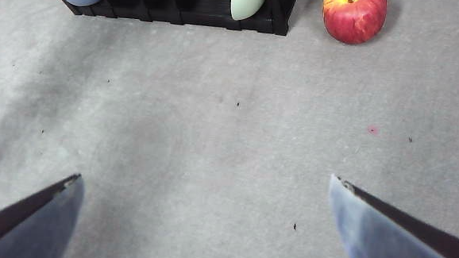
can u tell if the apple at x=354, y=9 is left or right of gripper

right

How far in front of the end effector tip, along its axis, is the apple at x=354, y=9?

29.6 centimeters

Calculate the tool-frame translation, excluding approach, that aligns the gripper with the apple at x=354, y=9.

15.4 centimeters right, 3.8 centimeters up

